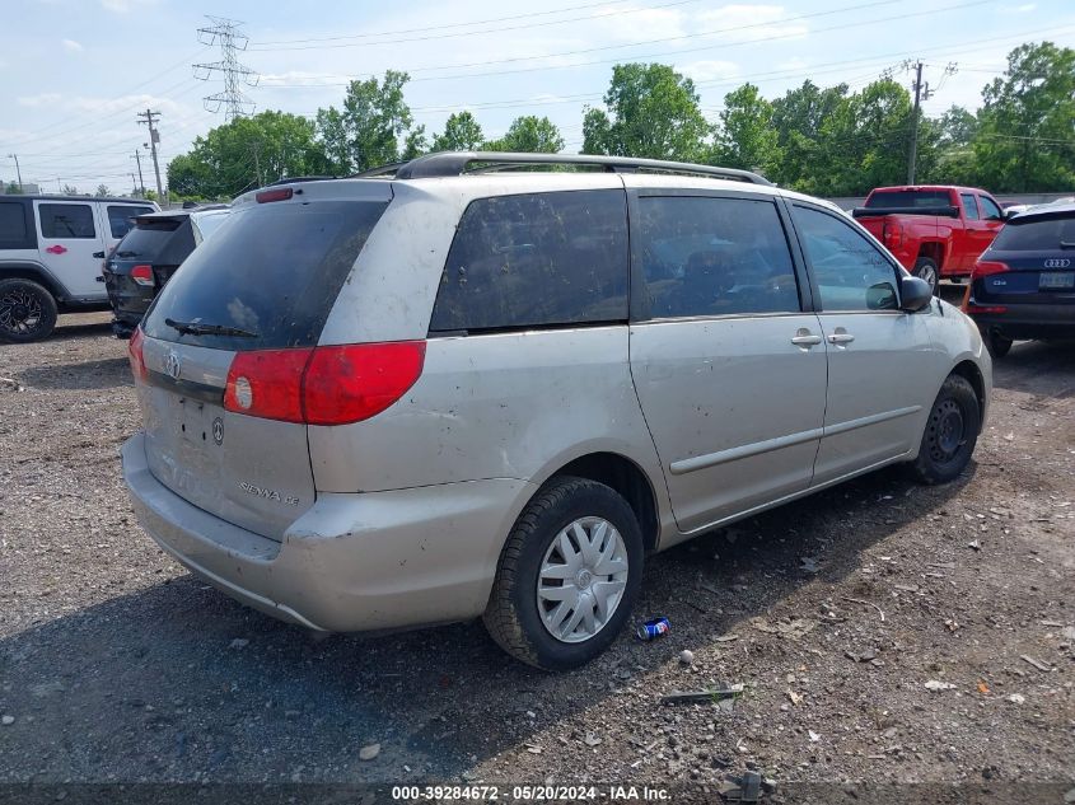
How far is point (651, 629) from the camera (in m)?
3.38
